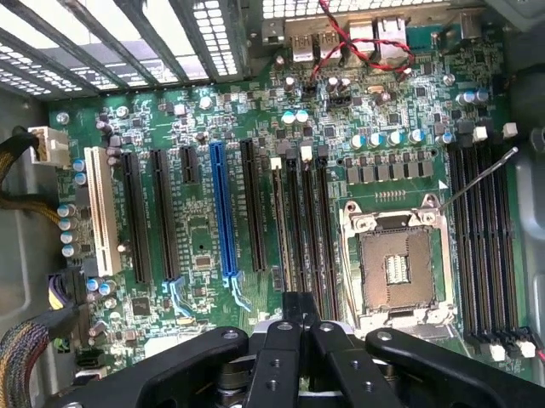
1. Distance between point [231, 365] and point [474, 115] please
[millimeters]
234 mm
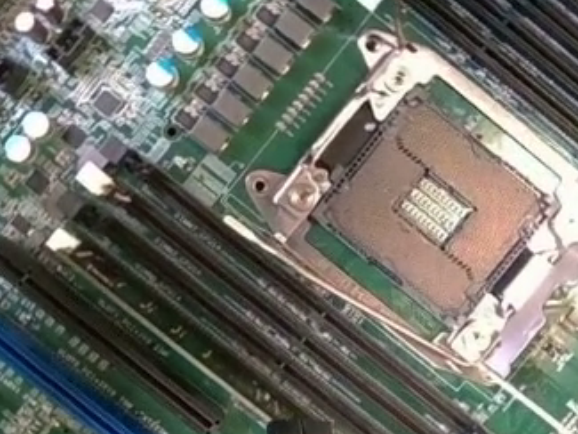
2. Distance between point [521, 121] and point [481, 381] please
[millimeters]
83 mm
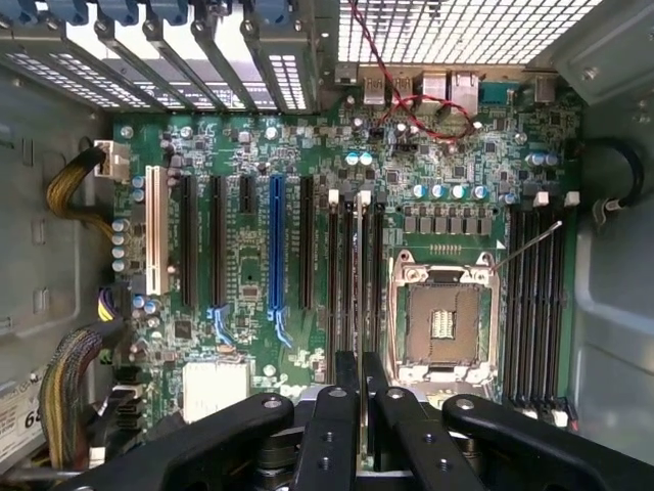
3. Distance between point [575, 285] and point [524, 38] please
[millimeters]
169 mm
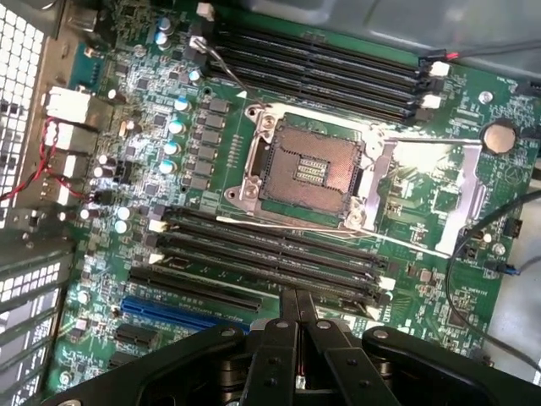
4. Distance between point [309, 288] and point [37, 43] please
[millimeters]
212 mm
